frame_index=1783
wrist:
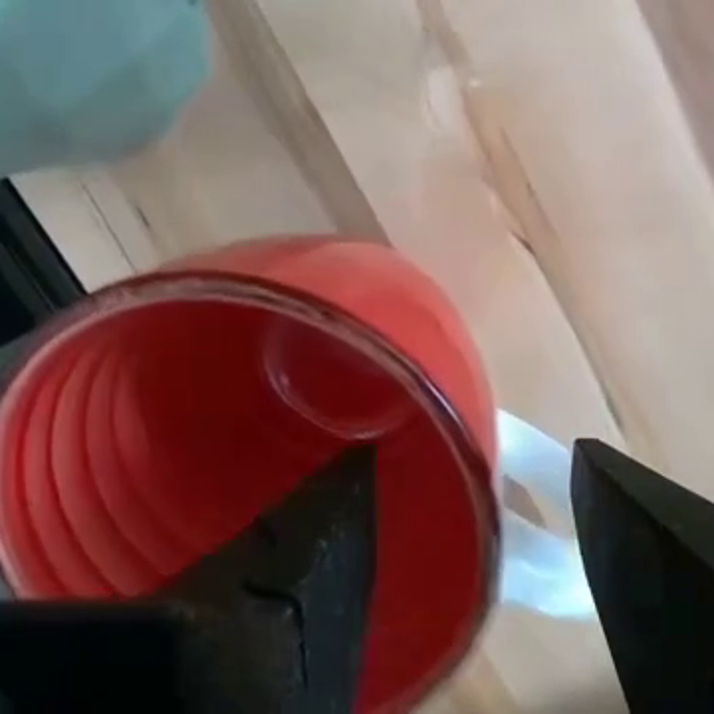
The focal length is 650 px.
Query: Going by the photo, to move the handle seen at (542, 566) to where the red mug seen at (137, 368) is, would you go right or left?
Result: left
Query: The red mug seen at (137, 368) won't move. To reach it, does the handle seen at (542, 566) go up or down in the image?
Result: up
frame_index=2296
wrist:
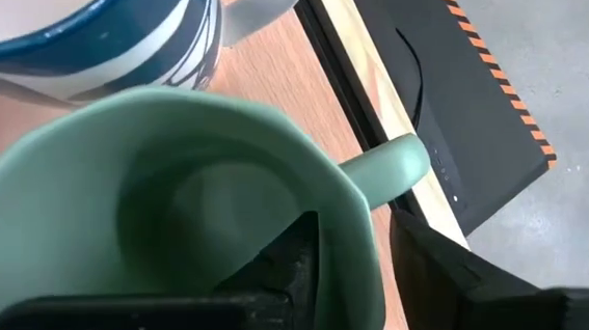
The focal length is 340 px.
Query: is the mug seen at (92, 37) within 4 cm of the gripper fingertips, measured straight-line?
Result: no
